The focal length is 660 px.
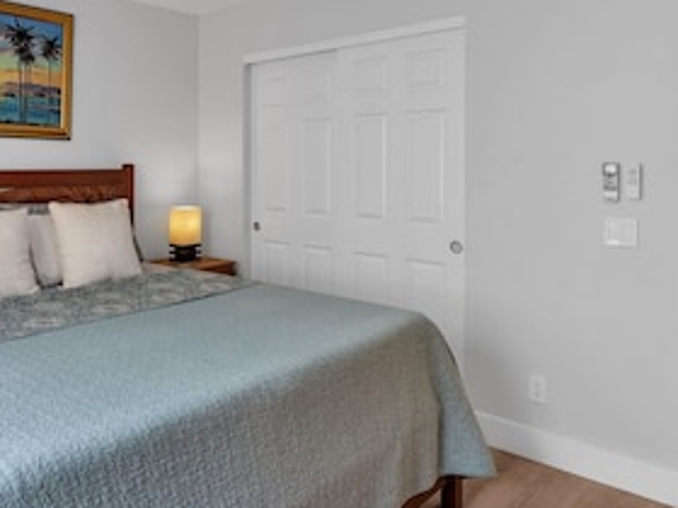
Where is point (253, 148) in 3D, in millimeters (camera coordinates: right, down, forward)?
(-581, -702, 4301)

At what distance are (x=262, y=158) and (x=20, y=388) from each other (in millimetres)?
2825

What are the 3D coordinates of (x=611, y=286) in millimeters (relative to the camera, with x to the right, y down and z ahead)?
(1089, 105, 3136)

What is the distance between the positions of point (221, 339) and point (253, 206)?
2235 millimetres

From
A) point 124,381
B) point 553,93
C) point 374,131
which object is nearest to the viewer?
point 124,381

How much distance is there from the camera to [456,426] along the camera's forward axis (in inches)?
105

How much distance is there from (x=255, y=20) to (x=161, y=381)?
294 centimetres

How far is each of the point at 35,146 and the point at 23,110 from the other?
0.74 ft

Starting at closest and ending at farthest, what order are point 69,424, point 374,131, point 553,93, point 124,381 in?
1. point 69,424
2. point 124,381
3. point 553,93
4. point 374,131

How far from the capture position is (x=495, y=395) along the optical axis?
11.6 feet

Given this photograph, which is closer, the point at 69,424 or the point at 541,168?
the point at 69,424

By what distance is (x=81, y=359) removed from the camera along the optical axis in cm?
193

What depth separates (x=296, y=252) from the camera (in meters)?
4.19

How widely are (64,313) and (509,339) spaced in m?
2.07

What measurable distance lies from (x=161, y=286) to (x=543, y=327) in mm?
1740

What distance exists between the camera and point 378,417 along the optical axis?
89.6 inches

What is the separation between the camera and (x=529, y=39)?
3155 mm

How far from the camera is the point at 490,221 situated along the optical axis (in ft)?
11.1

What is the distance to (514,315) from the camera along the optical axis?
3395mm

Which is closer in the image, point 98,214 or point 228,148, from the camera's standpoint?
point 98,214

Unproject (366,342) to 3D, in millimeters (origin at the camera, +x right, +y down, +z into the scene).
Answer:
(67, 279, 2312)

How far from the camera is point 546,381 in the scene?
336cm

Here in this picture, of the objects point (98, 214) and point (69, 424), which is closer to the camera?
point (69, 424)
